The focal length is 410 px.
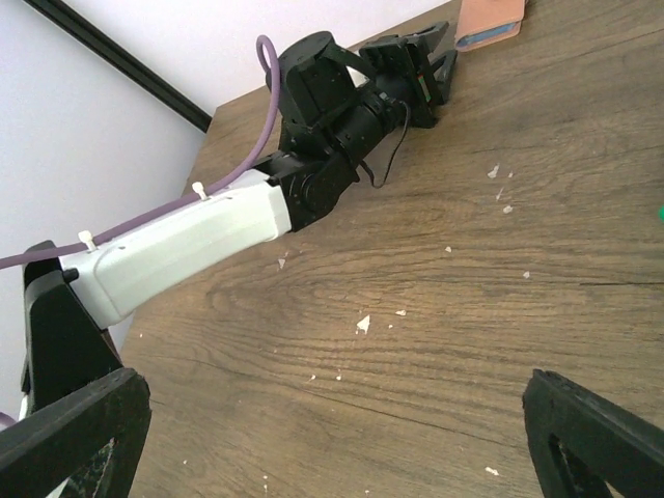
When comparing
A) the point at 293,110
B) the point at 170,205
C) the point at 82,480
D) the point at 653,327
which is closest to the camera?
the point at 82,480

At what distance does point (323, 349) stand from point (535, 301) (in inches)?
8.35

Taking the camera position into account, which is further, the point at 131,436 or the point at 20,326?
the point at 20,326

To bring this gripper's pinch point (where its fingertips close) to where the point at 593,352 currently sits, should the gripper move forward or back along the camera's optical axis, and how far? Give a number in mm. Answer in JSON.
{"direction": "forward", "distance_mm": 185}

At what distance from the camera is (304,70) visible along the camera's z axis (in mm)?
346

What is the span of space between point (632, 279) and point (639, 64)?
196 mm

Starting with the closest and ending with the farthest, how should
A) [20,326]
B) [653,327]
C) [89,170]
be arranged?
1. [653,327]
2. [20,326]
3. [89,170]

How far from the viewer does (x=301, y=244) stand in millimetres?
518

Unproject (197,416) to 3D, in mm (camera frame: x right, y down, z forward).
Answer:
(-166, 211, 506)

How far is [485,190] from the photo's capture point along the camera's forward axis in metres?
0.39

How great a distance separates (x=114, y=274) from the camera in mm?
299

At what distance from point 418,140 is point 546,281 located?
223 mm

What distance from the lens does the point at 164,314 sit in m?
0.66

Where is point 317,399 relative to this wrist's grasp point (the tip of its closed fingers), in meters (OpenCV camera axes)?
(-0.014, 0.117, 0.310)

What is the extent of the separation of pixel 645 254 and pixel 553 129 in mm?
143

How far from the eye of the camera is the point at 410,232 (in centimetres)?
42.0

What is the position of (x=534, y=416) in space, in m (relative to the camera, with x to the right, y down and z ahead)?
(0.046, 0.038, 0.090)

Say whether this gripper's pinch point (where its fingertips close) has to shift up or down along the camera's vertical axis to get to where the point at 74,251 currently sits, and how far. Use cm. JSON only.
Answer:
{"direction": "up", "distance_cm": 3.2}

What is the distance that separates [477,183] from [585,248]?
4.65 inches

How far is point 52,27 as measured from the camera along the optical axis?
0.70 meters

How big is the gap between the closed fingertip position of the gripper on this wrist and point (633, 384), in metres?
0.26

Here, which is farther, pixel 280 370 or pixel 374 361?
pixel 280 370

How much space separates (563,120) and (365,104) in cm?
18.4

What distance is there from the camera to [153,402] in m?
0.58

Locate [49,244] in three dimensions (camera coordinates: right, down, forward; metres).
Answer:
(-0.221, -0.004, 0.315)

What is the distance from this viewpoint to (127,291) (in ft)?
1.01
